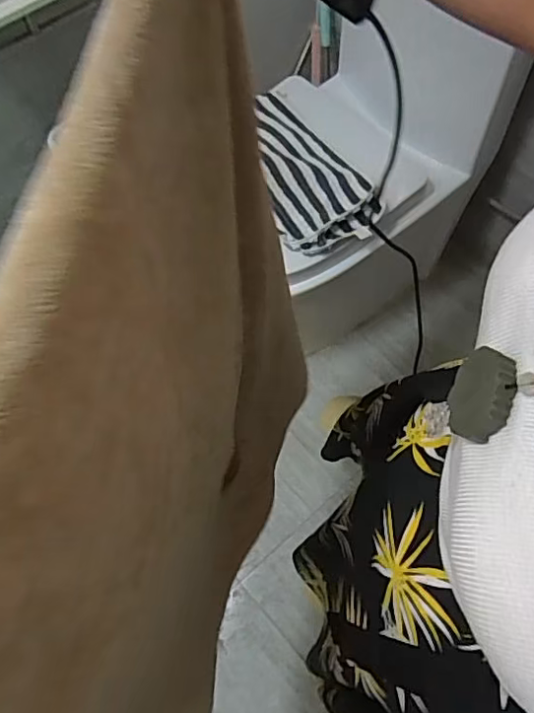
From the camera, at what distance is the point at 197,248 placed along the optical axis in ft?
1.510

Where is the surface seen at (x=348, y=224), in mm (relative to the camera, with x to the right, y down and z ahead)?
(149, -235, 1028)

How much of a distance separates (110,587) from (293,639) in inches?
37.00

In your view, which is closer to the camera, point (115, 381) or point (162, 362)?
point (115, 381)

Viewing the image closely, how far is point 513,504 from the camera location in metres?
0.188

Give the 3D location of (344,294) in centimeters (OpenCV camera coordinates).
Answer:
(20.0, -15.4, 144.2)

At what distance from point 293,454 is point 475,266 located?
0.707 metres

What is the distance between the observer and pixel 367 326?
1464 mm

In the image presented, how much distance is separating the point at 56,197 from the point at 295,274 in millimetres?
770

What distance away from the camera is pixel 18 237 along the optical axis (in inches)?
11.39

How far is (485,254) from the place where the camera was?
1.502 m

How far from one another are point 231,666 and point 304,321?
784 mm

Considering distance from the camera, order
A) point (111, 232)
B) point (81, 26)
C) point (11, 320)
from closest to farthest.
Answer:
1. point (11, 320)
2. point (111, 232)
3. point (81, 26)

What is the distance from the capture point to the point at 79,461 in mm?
322

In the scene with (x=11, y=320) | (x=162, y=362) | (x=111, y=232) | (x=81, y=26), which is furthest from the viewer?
(x=81, y=26)

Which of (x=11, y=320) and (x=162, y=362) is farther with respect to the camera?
(x=162, y=362)

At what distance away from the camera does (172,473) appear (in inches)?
17.53

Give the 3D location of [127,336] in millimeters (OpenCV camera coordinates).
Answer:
(-83, -11, 358)

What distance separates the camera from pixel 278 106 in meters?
1.151

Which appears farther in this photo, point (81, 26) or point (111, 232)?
point (81, 26)

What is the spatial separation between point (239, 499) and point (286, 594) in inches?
21.22

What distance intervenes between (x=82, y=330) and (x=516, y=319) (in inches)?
8.41

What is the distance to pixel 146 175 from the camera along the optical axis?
367 mm
